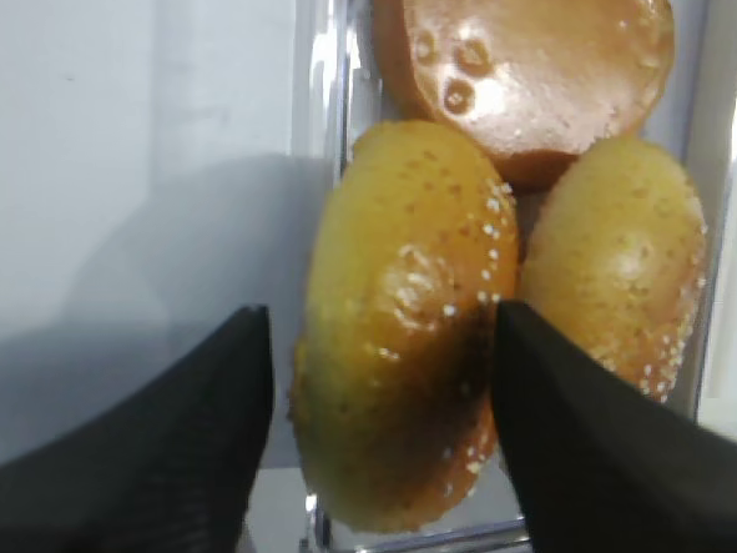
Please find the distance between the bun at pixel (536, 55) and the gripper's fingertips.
4.0 in

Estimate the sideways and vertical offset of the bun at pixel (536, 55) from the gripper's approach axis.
right: 1.8 in / up: 2.1 in

